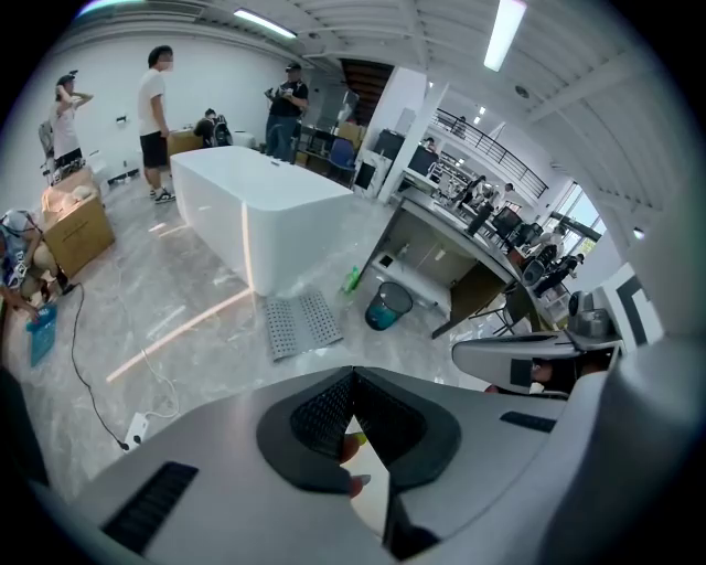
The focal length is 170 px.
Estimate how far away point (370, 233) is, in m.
1.936
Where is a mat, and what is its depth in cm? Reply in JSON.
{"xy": [300, 323], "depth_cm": 93.1}
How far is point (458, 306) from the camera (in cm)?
111.2
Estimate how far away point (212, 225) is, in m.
0.828
